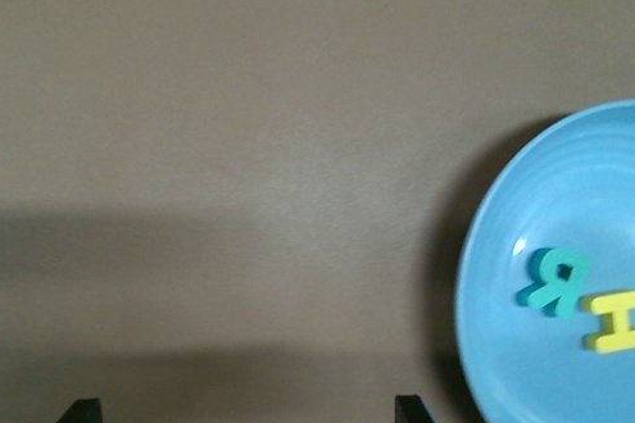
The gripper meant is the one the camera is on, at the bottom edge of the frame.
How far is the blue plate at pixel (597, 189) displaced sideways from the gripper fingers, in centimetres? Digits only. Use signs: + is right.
17.7

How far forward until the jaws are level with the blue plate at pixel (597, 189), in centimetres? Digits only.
10.1

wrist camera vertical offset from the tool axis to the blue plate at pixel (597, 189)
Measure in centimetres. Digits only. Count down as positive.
-6.6

